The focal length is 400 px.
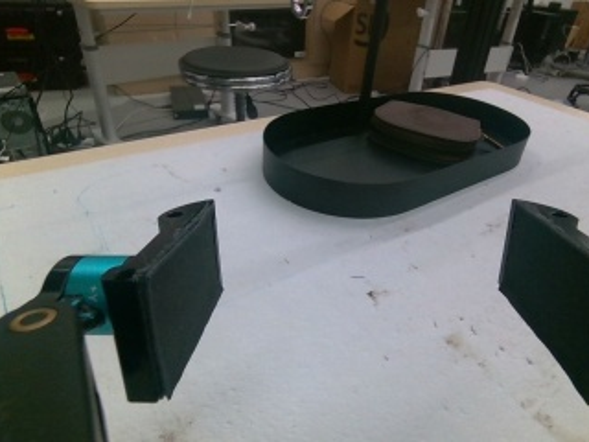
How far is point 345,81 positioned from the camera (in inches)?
105.12

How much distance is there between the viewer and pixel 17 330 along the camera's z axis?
6.5 centimetres

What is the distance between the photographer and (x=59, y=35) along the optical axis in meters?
2.206

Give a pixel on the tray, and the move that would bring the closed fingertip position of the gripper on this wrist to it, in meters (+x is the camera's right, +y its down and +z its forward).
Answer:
(323, 181), offset (0.002, -0.036, 0.172)

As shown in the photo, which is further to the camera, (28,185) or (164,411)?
(28,185)

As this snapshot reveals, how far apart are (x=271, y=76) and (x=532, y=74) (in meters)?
3.309

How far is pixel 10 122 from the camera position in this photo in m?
1.359

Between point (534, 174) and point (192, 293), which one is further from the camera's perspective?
point (534, 174)

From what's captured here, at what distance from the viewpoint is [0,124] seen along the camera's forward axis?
1349mm

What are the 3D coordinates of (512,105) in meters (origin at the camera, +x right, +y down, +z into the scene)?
(0.315, -0.166, 0.551)

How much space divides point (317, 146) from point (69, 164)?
22.0cm

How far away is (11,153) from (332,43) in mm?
2061

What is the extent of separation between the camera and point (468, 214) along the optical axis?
1.009ft

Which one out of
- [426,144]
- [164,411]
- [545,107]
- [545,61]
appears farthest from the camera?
[545,61]

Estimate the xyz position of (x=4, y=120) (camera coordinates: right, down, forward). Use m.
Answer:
(-0.925, -0.322, 1.350)

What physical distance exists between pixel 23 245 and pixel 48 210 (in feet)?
0.129

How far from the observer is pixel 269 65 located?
1125 mm

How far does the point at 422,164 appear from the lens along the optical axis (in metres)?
0.378
